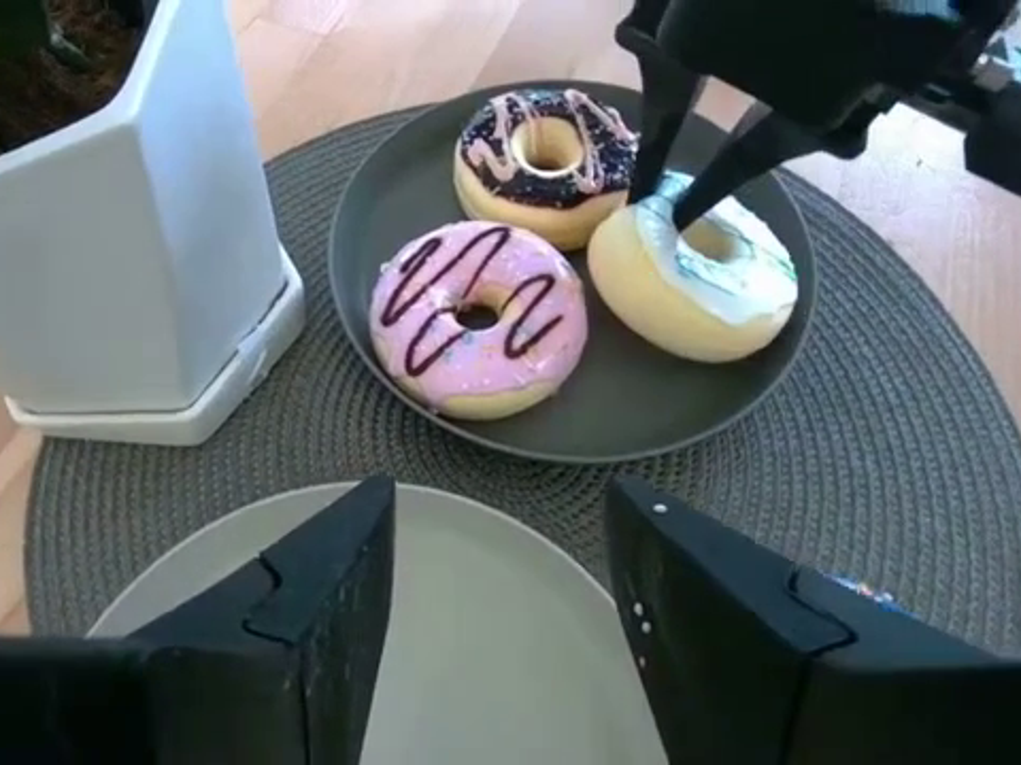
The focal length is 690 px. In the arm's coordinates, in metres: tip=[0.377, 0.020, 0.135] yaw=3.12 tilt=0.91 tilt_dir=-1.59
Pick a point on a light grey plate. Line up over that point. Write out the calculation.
Light grey plate: at (458, 574)
Spot straight below the gripper: (454, 666)
Error right in the picture ≈ 0.002 m
Error up in the picture ≈ 0.028 m
Picture right, in the arm's axes = (cos(yaw), sin(yaw)) = (cos(3.12), sin(3.12)) = (-1.000, 0.022)
Picture up, in the arm's axes = (-sin(yaw), cos(yaw)) = (-0.022, -1.000)
Move = error right × picture right + error up × picture up = 0.002 × (-1.000, 0.022) + 0.028 × (-0.022, -1.000) = (-0.003, -0.028) m
Goal = tip + move = (0.377, 0.020) + (-0.003, -0.028) = (0.374, -0.008) m
Distance to move = √((-0.003)² + (-0.028)²) = 0.028 m
Already lined up (within 0.02 m)? 0.028 ≥ 0.02, so no
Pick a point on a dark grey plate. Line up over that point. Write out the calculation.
Dark grey plate: at (588, 415)
Spot straight below the gripper: (454, 666)
Error right in the picture ≈ 0.053 m
Error up in the picture ≈ 0.089 m
Picture right, in the arm's axes = (cos(yaw), sin(yaw)) = (cos(3.12), sin(3.12)) = (-1.000, 0.022)
Picture up, in the arm's axes = (-sin(yaw), cos(yaw)) = (-0.022, -1.000)
Move = error right × picture right + error up × picture up = 0.053 × (-1.000, 0.022) + 0.089 × (-0.022, -1.000) = (-0.055, -0.088) m
Goal = tip + move = (0.377, 0.020) + (-0.055, -0.088) = (0.322, -0.068) m
Distance to move = √((-0.055)² + (-0.088)²) = 0.104 m
Already lined up (within 0.02 m)? 0.104 ≥ 0.02, so no
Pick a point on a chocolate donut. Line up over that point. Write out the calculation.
Chocolate donut: at (539, 145)
Spot straight below the gripper: (454, 666)
Error right in the picture ≈ 0.042 m
Error up in the picture ≈ 0.208 m
Picture right, in the arm's axes = (cos(yaw), sin(yaw)) = (cos(3.12), sin(3.12)) = (-1.000, 0.022)
Picture up, in the arm's axes = (-sin(yaw), cos(yaw)) = (-0.022, -1.000)
Move = error right × picture right + error up × picture up = 0.042 × (-1.000, 0.022) + 0.208 × (-0.022, -1.000) = (-0.047, -0.207) m
Goal = tip + move = (0.377, 0.020) + (-0.047, -0.207) = (0.330, -0.187) m
Distance to move = √((-0.047)² + (-0.207)²) = 0.212 m
Already lined up (within 0.02 m)? 0.212 ≥ 0.02, so no
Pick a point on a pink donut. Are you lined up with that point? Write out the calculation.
Pink donut: at (477, 319)
Spot straight below the gripper: (454, 666)
Error right in the picture ≈ 0.011 m
Error up in the picture ≈ 0.119 m
Picture right, in the arm's axes = (cos(yaw), sin(yaw)) = (cos(3.12), sin(3.12)) = (-1.000, 0.022)
Picture up, in the arm's axes = (-sin(yaw), cos(yaw)) = (-0.022, -1.000)
Move = error right × picture right + error up × picture up = 0.011 × (-1.000, 0.022) + 0.119 × (-0.022, -1.000) = (-0.014, -0.119) m
Goal = tip + move = (0.377, 0.020) + (-0.014, -0.119) = (0.363, -0.099) m
Distance to move = √((-0.014)² + (-0.119)²) = 0.120 m
Lined up (within 0.02 m)? 0.120 ≥ 0.02, so no
